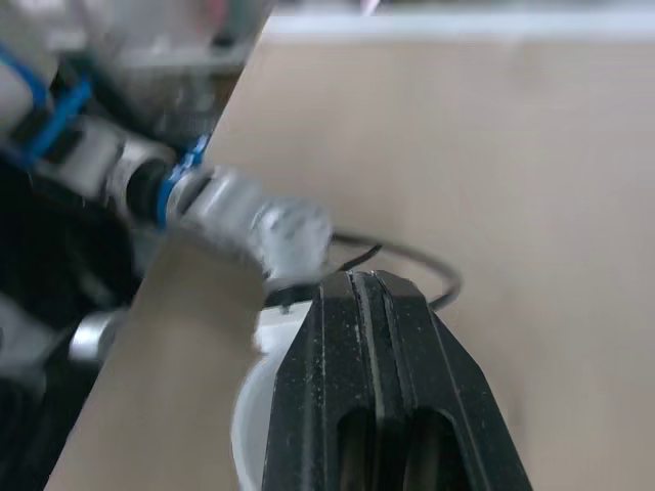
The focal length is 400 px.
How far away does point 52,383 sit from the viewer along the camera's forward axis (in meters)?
0.44

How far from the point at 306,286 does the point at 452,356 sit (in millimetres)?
177

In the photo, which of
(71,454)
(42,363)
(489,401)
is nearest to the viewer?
(489,401)

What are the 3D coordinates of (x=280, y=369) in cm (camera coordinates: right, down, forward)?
(-0.8, 2.0, 6.4)

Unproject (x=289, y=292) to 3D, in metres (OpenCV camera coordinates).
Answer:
(-0.022, 0.027, 0.232)

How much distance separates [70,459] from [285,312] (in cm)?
18.8

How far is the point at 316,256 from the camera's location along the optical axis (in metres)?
0.26

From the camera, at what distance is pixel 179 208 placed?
28.1 cm

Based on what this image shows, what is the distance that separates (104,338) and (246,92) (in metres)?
0.36

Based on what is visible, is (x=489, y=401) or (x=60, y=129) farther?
(x=60, y=129)

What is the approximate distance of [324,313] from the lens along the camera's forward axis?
0.234 feet

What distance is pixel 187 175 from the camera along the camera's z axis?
28.2cm

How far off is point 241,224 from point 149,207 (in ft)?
0.24

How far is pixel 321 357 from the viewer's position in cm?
6.3

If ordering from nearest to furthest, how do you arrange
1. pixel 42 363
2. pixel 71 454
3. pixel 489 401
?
pixel 489 401 < pixel 71 454 < pixel 42 363

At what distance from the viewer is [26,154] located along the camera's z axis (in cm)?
28.3

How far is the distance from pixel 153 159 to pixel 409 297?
0.28m

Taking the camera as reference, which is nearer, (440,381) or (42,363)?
(440,381)

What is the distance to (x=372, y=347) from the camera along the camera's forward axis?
2.53 inches

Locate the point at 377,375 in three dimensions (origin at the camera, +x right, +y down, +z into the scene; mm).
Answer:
(7, 20, 60)

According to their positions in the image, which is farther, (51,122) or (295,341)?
(51,122)

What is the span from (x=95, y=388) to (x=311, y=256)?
18.2cm

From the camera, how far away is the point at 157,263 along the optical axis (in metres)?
0.35
